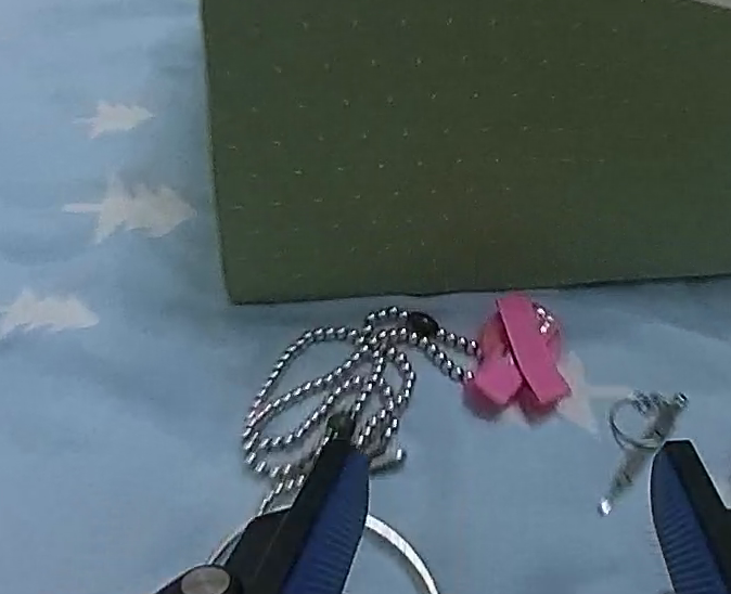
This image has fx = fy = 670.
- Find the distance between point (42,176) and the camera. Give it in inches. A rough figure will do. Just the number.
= 9
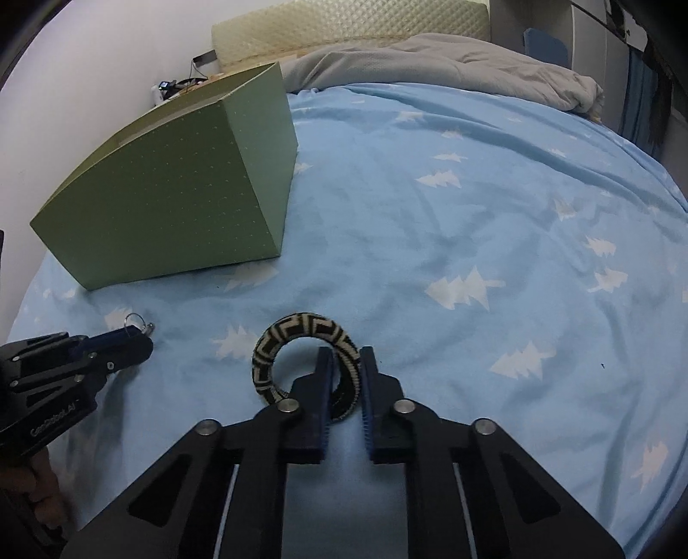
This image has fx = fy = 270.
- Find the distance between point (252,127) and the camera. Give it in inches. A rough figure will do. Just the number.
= 5
